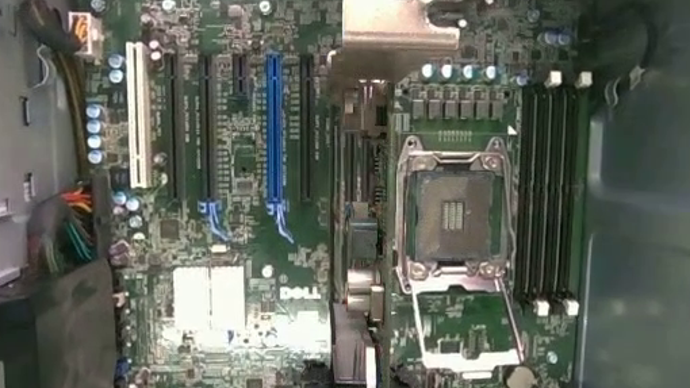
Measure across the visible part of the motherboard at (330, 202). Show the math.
True size: about 30.0 cm
Opposite edges: (112, 209), (579, 195)
Size in the image = sqrt((579 - 112)^2 + (209 - 195)^2) = 467 px
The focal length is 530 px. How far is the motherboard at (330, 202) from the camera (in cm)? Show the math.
Depth = focal length * true size / size in the image = 530 * 30.0 / 467 = 34.0 cm
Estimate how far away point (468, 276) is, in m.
0.349
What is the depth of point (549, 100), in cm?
34.3
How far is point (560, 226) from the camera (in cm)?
35.5
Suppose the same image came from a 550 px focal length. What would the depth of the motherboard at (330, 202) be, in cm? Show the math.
Depth = focal length * true size / size in the image = 550 * 30.0 / 467 = 35.3 cm
